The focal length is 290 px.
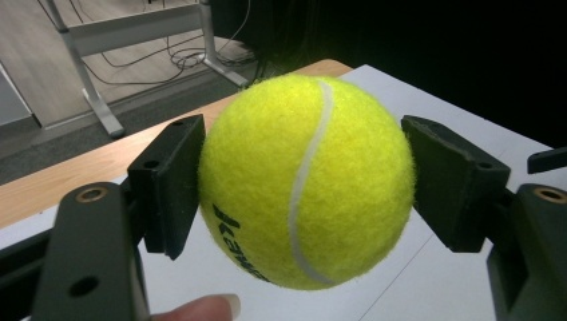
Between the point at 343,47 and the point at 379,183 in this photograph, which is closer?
the point at 379,183

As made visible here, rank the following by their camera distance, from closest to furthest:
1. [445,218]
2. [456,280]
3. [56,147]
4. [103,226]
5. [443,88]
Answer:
[103,226], [445,218], [456,280], [443,88], [56,147]

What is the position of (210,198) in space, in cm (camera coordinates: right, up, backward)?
(-2.2, -1.2, -8.9)

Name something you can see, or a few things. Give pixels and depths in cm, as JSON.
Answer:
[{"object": "ball", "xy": [304, 181], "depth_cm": 7.3}]

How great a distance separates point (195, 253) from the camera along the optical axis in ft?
0.944

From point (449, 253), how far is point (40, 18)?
358.6 cm

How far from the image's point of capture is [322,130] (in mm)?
75

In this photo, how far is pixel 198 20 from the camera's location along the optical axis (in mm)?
1826

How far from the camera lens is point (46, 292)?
4.8cm

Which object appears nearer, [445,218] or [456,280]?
[445,218]

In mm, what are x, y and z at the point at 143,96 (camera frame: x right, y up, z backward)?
(-837, 382, -1731)

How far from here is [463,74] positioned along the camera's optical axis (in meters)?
1.096

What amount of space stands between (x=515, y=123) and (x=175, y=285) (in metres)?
1.193

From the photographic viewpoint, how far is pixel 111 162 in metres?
0.408

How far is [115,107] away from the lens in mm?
1638

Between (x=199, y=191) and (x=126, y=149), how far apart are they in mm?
392

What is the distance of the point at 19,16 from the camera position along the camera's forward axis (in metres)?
2.597
